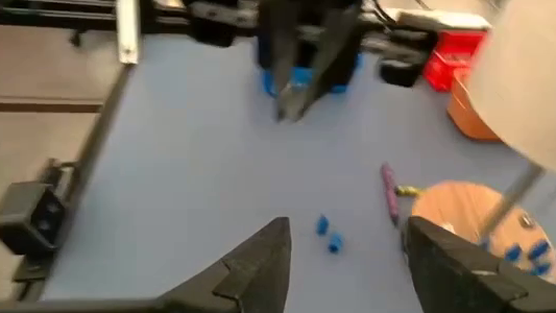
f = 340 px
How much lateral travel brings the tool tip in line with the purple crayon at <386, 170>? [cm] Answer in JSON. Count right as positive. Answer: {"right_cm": 7.0}
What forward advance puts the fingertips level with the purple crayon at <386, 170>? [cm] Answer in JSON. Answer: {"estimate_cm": 29.5}
